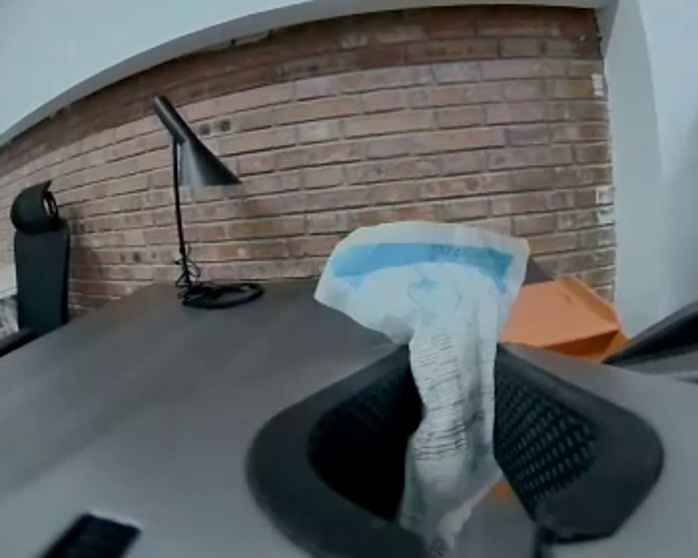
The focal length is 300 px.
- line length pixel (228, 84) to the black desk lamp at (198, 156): 26.9 cm
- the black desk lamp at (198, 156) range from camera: 71.3 cm
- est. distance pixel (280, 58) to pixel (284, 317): 67.2 cm
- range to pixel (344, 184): 78.8 cm
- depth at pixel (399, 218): 77.7 cm
